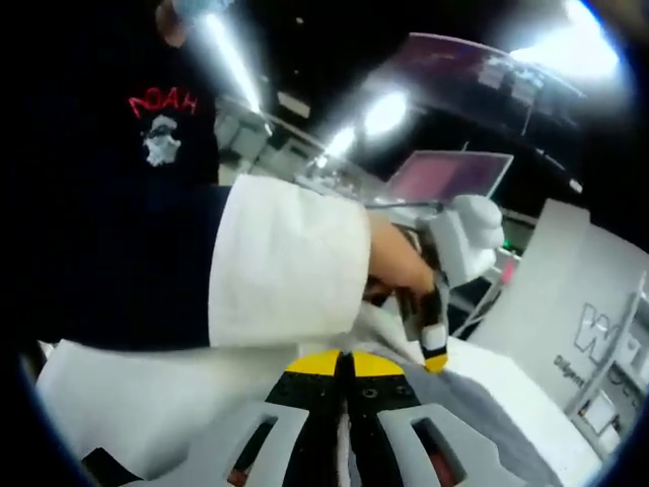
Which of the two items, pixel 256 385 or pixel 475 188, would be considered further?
pixel 475 188

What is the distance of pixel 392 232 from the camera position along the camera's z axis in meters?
0.161

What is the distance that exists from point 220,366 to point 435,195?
440 mm

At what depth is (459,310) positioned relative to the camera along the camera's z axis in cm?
212.4

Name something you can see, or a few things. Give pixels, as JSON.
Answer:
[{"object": "white sleeve", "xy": [289, 265]}]

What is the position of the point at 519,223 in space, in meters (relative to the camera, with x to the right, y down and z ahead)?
(2.947, -0.458, 2.565)

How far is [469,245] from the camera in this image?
164 millimetres

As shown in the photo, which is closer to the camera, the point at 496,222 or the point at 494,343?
the point at 496,222

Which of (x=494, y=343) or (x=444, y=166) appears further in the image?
(x=494, y=343)

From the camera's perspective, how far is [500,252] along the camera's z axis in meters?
2.762

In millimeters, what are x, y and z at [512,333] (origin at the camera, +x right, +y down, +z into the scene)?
(1929, 904, 1677)

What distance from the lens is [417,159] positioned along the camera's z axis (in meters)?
0.542

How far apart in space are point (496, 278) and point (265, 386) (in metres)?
2.803

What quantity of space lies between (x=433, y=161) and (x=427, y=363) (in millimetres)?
459

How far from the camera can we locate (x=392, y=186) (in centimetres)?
57.0

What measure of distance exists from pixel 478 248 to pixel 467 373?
0.274 metres

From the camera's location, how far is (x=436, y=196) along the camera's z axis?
0.392 meters

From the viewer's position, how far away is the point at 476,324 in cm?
209.8
